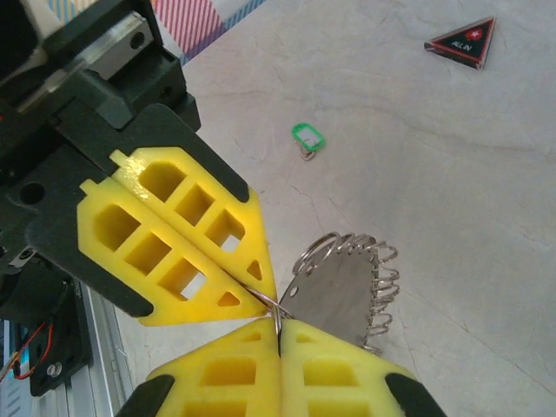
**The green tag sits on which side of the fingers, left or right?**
right

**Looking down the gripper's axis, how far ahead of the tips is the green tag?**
about 29.6 cm

